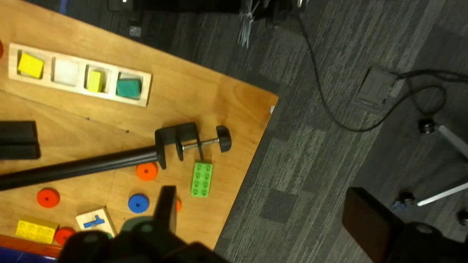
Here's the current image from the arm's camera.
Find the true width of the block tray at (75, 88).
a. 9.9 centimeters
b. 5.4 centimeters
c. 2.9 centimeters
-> b. 5.4 centimeters
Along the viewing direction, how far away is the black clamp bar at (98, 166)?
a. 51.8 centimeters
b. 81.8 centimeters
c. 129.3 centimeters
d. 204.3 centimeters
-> a. 51.8 centimeters
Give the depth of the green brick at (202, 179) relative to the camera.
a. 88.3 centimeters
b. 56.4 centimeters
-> b. 56.4 centimeters
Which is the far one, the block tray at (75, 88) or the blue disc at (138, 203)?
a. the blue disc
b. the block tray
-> a. the blue disc
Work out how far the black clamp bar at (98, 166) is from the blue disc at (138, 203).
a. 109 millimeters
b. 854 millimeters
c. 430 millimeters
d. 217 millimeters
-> a. 109 millimeters
